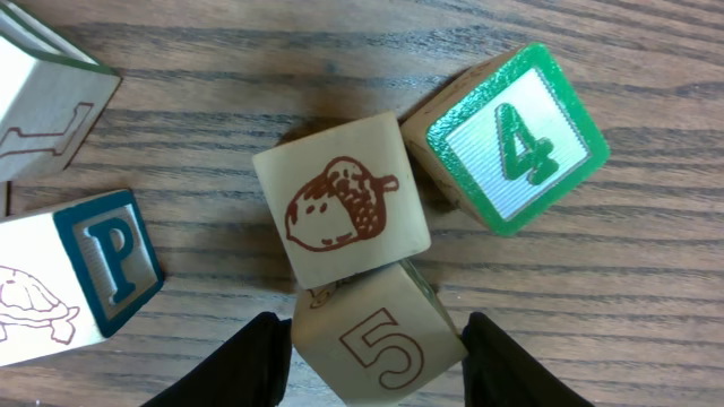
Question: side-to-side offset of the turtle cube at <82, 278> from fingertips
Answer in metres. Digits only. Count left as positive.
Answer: 0.058

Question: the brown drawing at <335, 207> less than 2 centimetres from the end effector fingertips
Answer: no

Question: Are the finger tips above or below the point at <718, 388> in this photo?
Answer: above

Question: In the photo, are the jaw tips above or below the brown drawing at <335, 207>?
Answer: below

